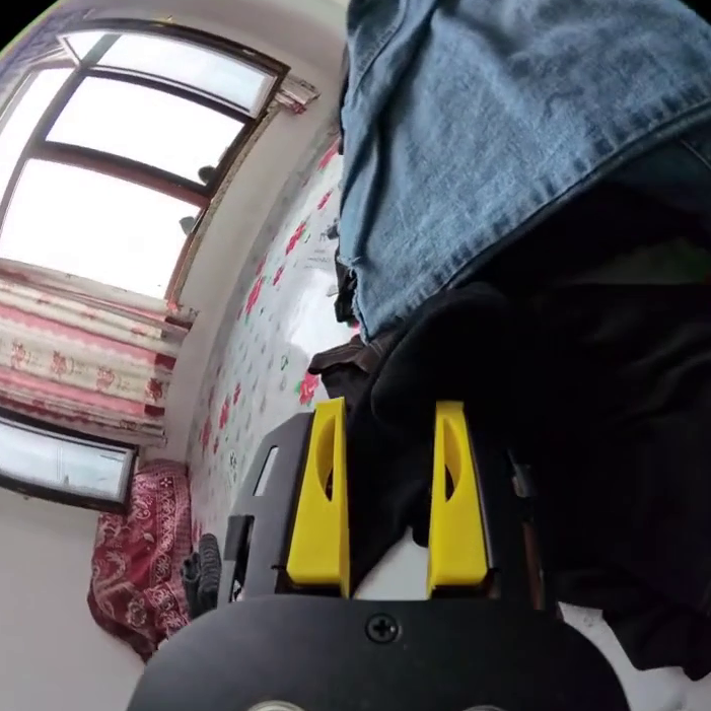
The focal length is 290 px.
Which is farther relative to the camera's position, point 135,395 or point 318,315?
point 135,395

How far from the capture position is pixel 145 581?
1.072 metres

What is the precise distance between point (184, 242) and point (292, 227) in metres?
1.127

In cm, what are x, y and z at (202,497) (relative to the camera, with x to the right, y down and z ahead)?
(-94.9, 81.7, 144.3)

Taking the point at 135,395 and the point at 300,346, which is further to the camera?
the point at 135,395

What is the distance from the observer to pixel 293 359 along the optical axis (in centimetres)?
86.3

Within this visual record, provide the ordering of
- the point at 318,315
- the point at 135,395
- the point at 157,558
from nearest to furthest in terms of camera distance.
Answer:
the point at 318,315, the point at 157,558, the point at 135,395

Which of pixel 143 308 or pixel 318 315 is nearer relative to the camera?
pixel 318 315

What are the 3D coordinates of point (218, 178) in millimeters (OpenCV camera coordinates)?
(-1029, -1391, 1866)

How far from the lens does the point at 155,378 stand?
180.9cm

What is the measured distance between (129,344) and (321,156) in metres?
1.784

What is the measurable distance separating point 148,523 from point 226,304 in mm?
1676

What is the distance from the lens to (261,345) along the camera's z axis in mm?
1182

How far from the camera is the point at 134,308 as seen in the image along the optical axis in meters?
1.607

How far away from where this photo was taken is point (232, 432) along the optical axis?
3.899 feet

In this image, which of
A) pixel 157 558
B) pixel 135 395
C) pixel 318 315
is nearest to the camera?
pixel 318 315

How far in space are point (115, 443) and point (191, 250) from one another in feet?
5.907

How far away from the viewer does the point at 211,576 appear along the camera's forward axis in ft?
2.544

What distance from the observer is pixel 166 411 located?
6.346 feet

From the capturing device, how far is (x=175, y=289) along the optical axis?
5.766 feet

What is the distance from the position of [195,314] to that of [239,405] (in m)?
0.986

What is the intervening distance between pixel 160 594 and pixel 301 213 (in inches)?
90.12

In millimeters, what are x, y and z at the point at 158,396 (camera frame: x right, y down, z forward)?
(-1475, 241, 1841)
